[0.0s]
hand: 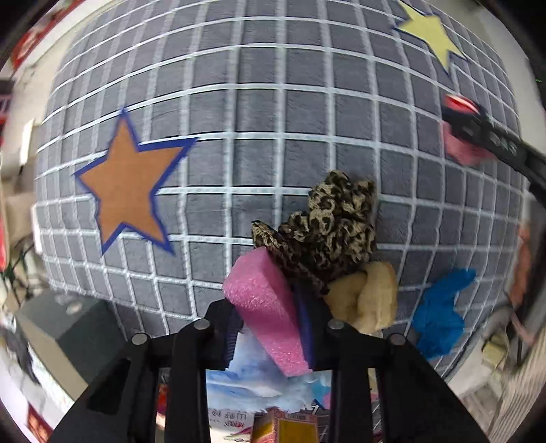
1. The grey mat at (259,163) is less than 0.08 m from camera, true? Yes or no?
no
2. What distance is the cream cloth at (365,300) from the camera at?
Close to 0.153 m.
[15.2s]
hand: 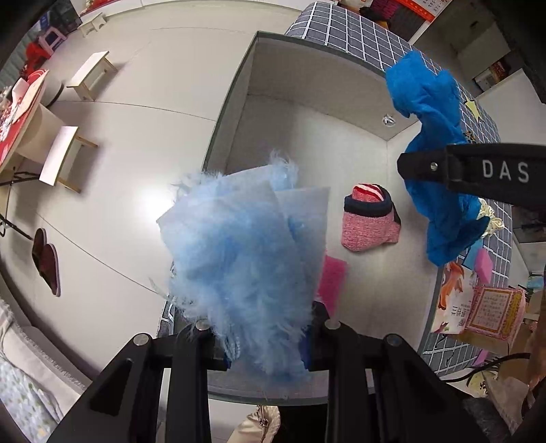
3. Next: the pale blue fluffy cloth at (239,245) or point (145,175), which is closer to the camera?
I'd say the pale blue fluffy cloth at (239,245).
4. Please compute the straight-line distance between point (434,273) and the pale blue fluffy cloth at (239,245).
About 0.179 m.
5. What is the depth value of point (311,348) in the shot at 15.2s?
Approximately 0.071 m.
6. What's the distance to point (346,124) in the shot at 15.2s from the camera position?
That's 0.234 m.
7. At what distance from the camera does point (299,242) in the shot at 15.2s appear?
0.077 m, roughly.
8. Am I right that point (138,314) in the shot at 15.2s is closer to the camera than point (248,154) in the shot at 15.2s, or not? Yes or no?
no
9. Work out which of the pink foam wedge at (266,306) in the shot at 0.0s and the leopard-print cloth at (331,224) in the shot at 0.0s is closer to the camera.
The pink foam wedge is the nearer one.
